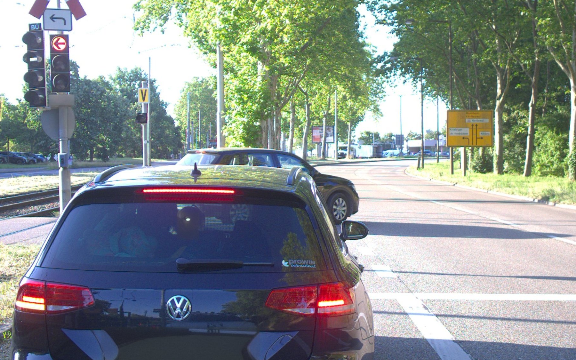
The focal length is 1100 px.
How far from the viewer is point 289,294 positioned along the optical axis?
188 inches

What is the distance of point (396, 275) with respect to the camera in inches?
542

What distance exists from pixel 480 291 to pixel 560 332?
2909 millimetres

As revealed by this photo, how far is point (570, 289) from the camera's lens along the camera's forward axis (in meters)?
12.7

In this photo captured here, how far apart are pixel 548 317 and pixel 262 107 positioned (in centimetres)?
3056

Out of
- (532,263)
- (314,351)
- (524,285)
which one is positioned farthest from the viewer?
(532,263)

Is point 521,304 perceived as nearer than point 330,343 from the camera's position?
No

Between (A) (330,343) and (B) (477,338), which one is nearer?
(A) (330,343)

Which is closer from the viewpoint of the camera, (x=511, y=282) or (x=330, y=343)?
(x=330, y=343)

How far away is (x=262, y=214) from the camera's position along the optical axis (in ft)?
16.5

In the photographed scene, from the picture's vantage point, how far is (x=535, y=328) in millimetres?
9865

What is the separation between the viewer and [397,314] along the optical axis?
10497 millimetres

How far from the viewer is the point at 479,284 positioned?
13059mm

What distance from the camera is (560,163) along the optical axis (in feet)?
241

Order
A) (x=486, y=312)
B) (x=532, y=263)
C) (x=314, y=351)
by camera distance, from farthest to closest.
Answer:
(x=532, y=263), (x=486, y=312), (x=314, y=351)

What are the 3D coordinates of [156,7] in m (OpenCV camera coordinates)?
(-7.51, -9.76, 62.37)

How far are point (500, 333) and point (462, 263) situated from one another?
241 inches

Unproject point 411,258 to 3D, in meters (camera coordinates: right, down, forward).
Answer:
(1.83, 1.15, 16.26)

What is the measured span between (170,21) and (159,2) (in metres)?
2.33

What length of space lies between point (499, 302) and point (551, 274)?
3.00 metres

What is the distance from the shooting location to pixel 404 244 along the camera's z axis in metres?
18.6

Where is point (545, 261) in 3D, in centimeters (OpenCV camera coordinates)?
(377, 119, 1608)

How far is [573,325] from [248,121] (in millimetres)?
31365
